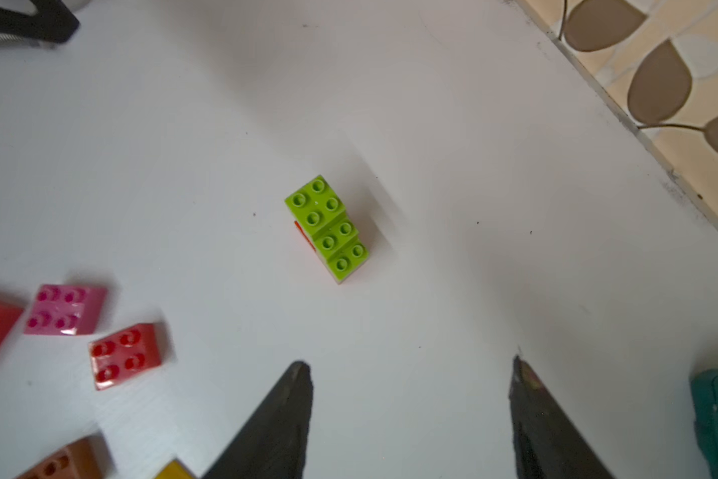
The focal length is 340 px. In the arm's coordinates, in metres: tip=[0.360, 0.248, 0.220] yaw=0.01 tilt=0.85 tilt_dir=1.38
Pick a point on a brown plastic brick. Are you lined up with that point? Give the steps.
Brown plastic brick: pixel (62, 478)
Going straight down, the gripper lands at: (350, 351)
Gap right in the image ≈ -0.183 m
Gap up in the image ≈ -0.071 m
Image right, in the arm's axes = (cos(yaw), sin(yaw)) = (cos(0.01), sin(0.01)) = (1.000, 0.010)
Image up, in the arm's axes = (-sin(yaw), cos(yaw)) = (-0.010, 1.000)
Move = gap right × image right + gap up × image up = -0.183 × (1.000, 0.010) + (-0.071) × (-0.010, 1.000) = (-0.182, -0.073) m
Goal = tip + move = (0.360, 0.248) + (-0.182, -0.073) = (0.178, 0.175) m
Length of the move = √((-0.182)² + (-0.073)²) = 0.196 m
Lined up (within 0.02 m)? 0.196 ≥ 0.02, so no
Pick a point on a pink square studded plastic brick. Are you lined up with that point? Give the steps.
Pink square studded plastic brick: pixel (65, 310)
Going straight down, the gripper lands at: (350, 351)
Gap right in the image ≈ -0.208 m
Gap up in the image ≈ 0.025 m
Image right, in the arm's axes = (cos(yaw), sin(yaw)) = (cos(0.01), sin(0.01)) = (1.000, 0.010)
Image up, in the arm's axes = (-sin(yaw), cos(yaw)) = (-0.010, 1.000)
Move = gap right × image right + gap up × image up = -0.208 × (1.000, 0.010) + 0.025 × (-0.010, 1.000) = (-0.208, 0.023) m
Goal = tip + move = (0.360, 0.248) + (-0.208, 0.023) = (0.152, 0.271) m
Length of the move = √((-0.208)² + 0.023²) = 0.209 m
Lined up (within 0.02 m)? 0.209 ≥ 0.02, so no
